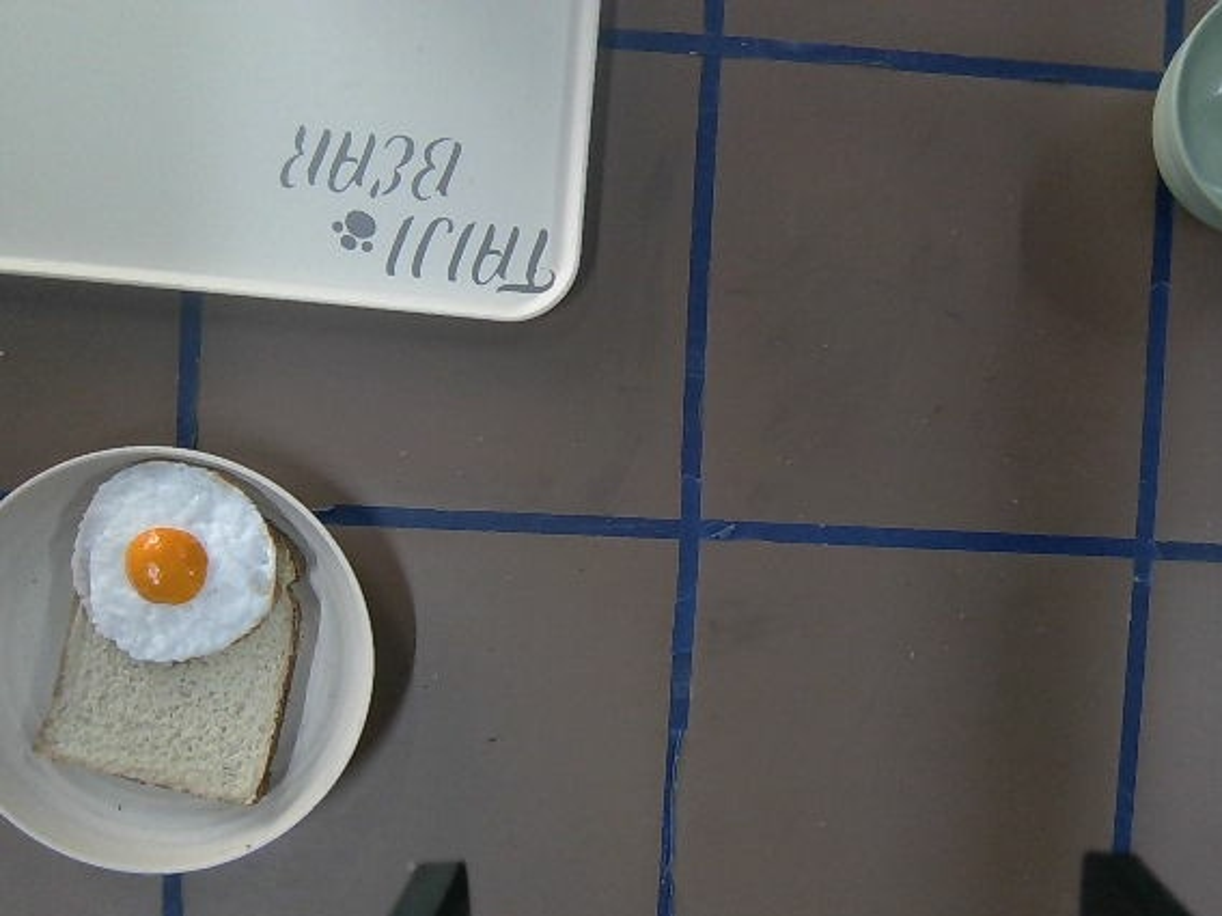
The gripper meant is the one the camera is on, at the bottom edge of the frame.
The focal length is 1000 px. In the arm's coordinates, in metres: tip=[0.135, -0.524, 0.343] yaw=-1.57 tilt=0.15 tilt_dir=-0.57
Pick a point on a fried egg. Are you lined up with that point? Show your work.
Fried egg: pixel (175, 559)
Where the gripper would land: (667, 642)
Offset right in the image ≈ -0.224 m
Offset up in the image ≈ 0.048 m
Image right, in the arm's axes = (cos(yaw), sin(yaw)) = (cos(-1.57), sin(-1.57)) = (0.001, -1.000)
Image up, in the arm's axes = (-sin(yaw), cos(yaw)) = (1.000, 0.001)
Move = offset right × image right + offset up × image up = -0.224 × (0.001, -1.000) + 0.048 × (1.000, 0.001) = (0.048, 0.224) m
Target = tip + move = (0.135, -0.524) + (0.048, 0.224) = (0.183, -0.300) m
Distance to move = √(0.048² + 0.224²) = 0.229 m
Lined up (within 0.02 m)? 0.229 ≥ 0.02, so no
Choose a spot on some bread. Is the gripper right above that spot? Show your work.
Bread: pixel (195, 723)
Where the gripper would land: (667, 642)
Offset right in the image ≈ -0.225 m
Offset up in the image ≈ -0.029 m
Image right, in the arm's axes = (cos(yaw), sin(yaw)) = (cos(-1.57), sin(-1.57)) = (0.001, -1.000)
Image up, in the arm's axes = (-sin(yaw), cos(yaw)) = (1.000, 0.001)
Move = offset right × image right + offset up × image up = -0.225 × (0.001, -1.000) + (-0.029) × (1.000, 0.001) = (-0.029, 0.225) m
Target = tip + move = (0.135, -0.524) + (-0.029, 0.225) = (0.106, -0.299) m
Distance to move = √((-0.029)² + 0.225²) = 0.227 m
Lined up (within 0.02 m)? 0.227 ≥ 0.02, so no
